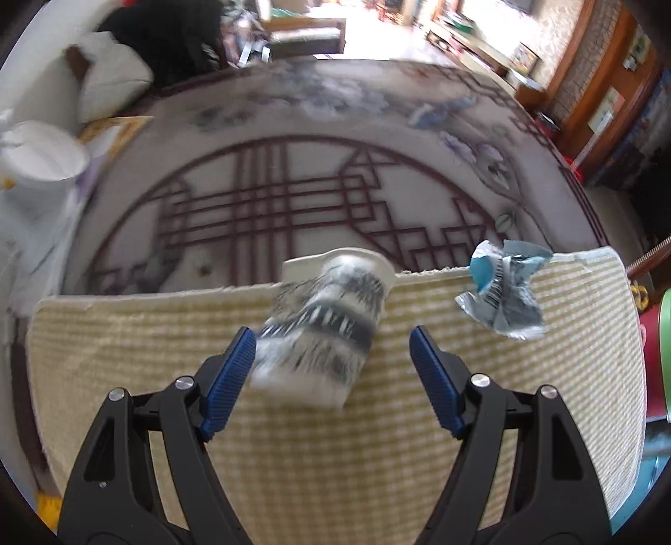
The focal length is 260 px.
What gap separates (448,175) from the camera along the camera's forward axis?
22.0cm

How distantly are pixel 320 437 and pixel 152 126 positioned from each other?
405 mm

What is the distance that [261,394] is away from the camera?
0.14m

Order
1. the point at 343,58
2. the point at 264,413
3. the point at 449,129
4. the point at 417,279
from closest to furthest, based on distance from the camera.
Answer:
the point at 264,413
the point at 417,279
the point at 449,129
the point at 343,58

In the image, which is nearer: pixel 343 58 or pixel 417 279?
pixel 417 279

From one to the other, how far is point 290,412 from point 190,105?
0.39 meters

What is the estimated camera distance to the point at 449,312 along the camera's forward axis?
0.16 m

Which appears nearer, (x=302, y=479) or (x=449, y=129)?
(x=302, y=479)

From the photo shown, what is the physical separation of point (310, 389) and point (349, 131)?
23.7cm

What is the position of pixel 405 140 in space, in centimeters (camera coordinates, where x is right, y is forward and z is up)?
(7.4, 23.8, 12.6)

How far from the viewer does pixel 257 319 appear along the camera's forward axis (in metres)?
0.16

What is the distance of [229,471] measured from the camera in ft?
0.38

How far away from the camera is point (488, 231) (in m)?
0.20

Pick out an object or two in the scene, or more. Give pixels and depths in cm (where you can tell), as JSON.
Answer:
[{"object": "striped mat", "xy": [336, 440], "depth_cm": 12.8}, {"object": "white container", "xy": [38, 155]}, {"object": "crumpled blue-silver wrapper", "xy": [501, 289], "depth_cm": 13.1}, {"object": "patterned dark tabletop", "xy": [294, 189], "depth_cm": 20.5}]

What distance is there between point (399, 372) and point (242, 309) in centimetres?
10.9

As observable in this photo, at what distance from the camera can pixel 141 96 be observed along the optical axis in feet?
0.97

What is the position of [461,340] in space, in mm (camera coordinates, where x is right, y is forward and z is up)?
(87, 155, -53)

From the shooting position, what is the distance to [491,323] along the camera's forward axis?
0.434 ft
